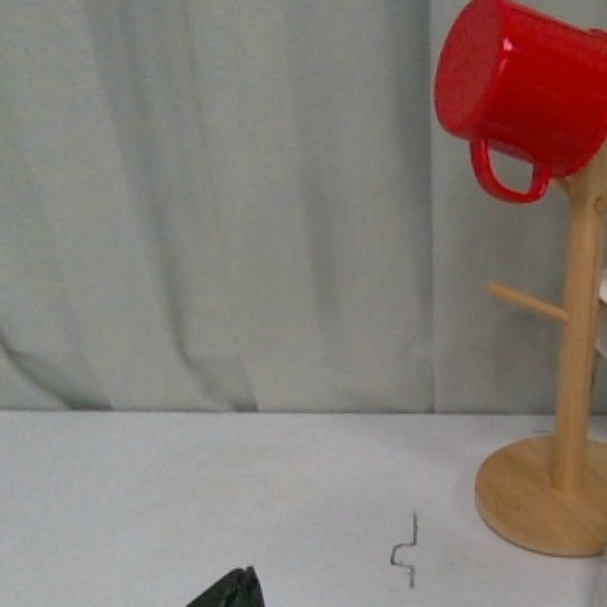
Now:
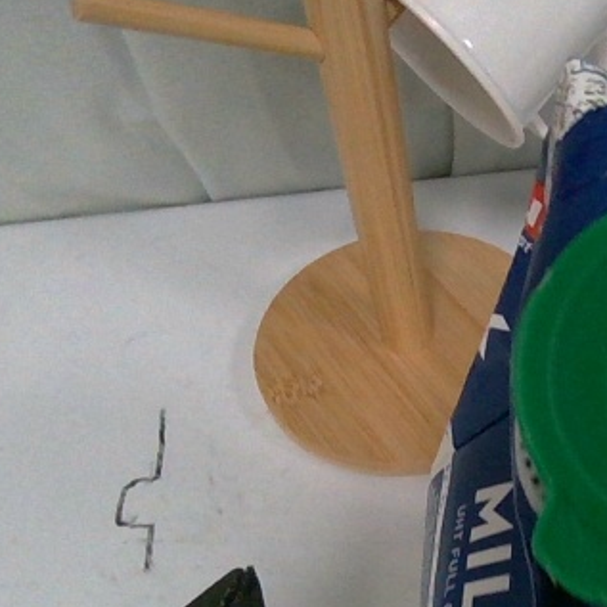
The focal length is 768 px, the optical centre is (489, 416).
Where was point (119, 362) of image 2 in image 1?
[386, 487]
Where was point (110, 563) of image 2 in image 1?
[389, 582]
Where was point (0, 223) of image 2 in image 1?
[309, 410]
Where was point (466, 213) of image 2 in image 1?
[596, 432]
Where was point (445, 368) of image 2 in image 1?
[591, 503]
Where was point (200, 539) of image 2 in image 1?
[442, 576]
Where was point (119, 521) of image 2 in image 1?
[392, 563]
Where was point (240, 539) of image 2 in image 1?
[466, 578]
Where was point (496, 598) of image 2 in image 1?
out of view
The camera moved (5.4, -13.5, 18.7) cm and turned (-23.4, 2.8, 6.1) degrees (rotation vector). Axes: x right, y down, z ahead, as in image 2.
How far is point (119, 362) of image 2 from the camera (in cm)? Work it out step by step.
Same point in image 1: (386, 487)
Lens distortion: small
With the camera's turn undone = (386, 487) rotated by (23.4, -2.8, -6.1) degrees = (333, 178)
Parallax in x = 333 - 119 = 214 px
Pixels from centre = 333 - 489 = -156 px
Depth = (focal length * move right - pixels from centre * move ahead) / parallax = (768 * 5.4 - (-156) * 18.7) / 214 = (4147.2 - (-2917.2)) / 214 = 7064.4 / 214 = 33.0 cm
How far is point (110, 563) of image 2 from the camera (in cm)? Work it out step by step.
Same point in image 1: (389, 582)
Lens distortion: small
With the camera's turn undone = (389, 582) rotated by (23.4, -2.8, -6.1) degrees = (352, 276)
Parallax in y = 276 - 563 = -287 px
Pixels from centre = 276 - 416 = -140 px
Depth = (focal length * move down - pixels from centre * move ahead) / parallax = (768 * (-13.5) - (-140) * 18.7) / (-287) = (-10368 - (-2618)) / (-287) = -7750 / (-287) = 27.0 cm
